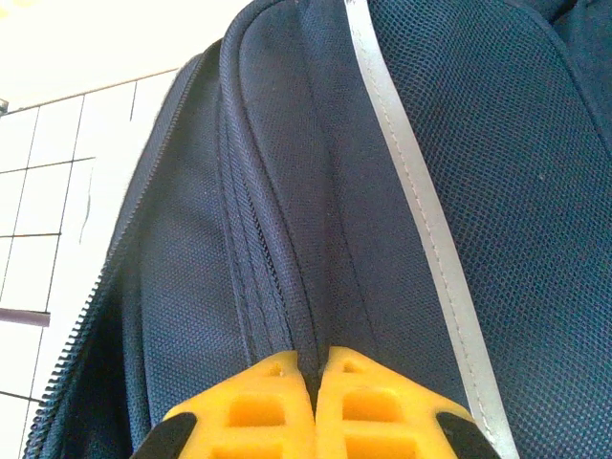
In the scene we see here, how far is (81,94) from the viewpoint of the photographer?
526 millimetres

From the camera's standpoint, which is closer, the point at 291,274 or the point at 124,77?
the point at 291,274

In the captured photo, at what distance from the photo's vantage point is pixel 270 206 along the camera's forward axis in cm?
9.9

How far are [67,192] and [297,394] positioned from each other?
1.756ft

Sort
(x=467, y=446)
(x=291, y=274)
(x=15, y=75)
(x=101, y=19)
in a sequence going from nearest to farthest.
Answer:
1. (x=467, y=446)
2. (x=291, y=274)
3. (x=101, y=19)
4. (x=15, y=75)

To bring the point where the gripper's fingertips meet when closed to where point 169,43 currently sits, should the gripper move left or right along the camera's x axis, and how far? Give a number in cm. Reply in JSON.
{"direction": "left", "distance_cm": 16.7}

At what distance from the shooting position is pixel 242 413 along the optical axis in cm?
7.0

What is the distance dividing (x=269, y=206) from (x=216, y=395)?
4.8cm

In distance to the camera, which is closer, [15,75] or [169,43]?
[169,43]

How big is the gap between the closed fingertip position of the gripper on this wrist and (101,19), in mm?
499

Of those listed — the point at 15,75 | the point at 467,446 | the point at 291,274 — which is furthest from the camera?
the point at 15,75

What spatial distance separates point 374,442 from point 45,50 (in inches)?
24.34

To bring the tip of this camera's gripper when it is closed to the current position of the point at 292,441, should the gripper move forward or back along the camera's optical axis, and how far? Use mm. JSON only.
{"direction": "back", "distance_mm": 38}

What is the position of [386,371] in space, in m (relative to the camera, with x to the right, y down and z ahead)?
(0.016, 0.028, 0.076)

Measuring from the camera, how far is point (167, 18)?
0.42 m

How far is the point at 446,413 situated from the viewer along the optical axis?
2.41 inches

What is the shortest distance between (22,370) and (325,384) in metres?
0.55

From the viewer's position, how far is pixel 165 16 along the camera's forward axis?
417mm

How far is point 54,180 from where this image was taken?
0.51 m

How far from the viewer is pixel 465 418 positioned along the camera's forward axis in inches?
2.38

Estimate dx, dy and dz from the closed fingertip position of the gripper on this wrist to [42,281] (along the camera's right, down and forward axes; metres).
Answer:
(-0.340, 0.027, 0.387)

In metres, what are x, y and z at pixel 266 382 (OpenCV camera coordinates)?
(-0.008, 0.029, 0.073)

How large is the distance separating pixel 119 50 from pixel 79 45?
1.92 inches

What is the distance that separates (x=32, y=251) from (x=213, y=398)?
1.820 feet

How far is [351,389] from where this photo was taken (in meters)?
0.07

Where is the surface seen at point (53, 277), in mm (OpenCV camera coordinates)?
(-320, 56, 473)

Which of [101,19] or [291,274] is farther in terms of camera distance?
[101,19]
